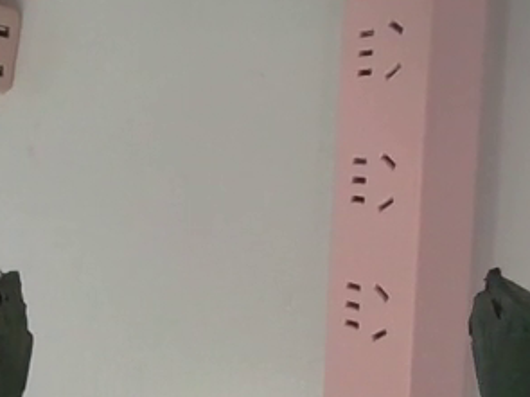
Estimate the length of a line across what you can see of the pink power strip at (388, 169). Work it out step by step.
Real size ~ 4.5 cm
Endpoints: (338, 166), (476, 175)
Size in pixels = sqrt((476 - 338)**2 + (175 - 166)**2) = 138 px
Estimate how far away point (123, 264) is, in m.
0.336
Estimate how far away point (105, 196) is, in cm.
33.9
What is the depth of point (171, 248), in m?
0.325
